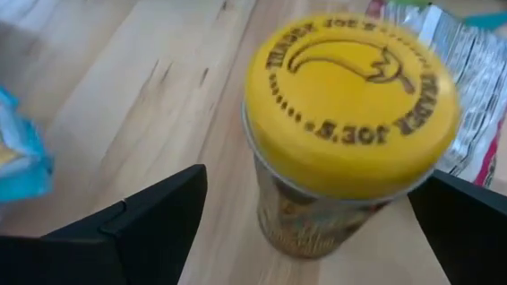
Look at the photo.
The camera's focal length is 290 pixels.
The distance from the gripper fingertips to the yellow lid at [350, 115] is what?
I estimate 5.7 cm.
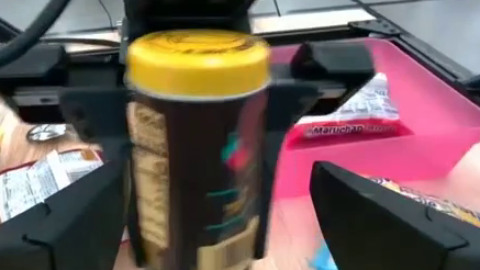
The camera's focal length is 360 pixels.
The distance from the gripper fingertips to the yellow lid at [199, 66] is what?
I estimate 3.3 cm.
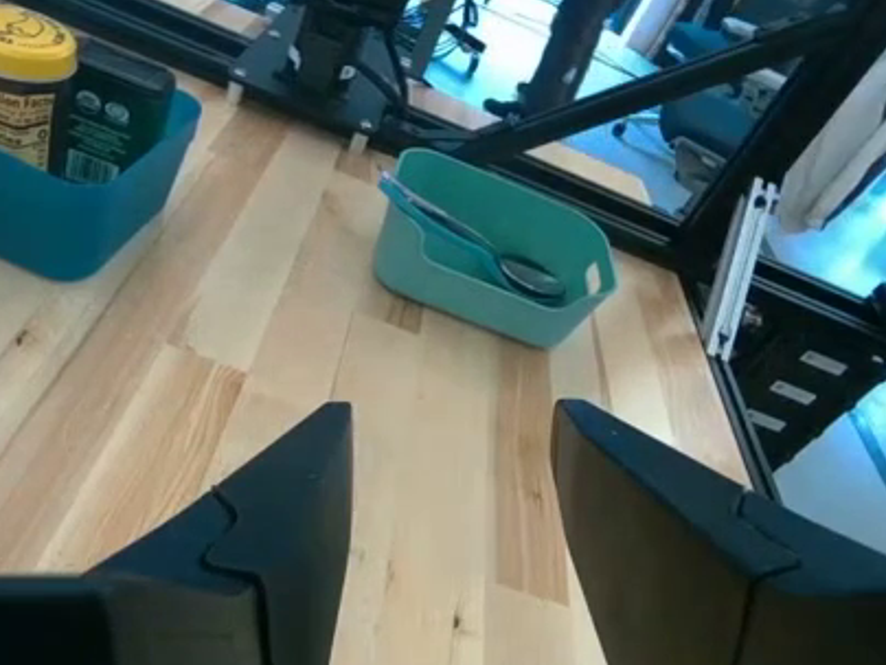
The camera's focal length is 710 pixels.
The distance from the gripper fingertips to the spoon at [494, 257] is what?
I estimate 38.2 cm.
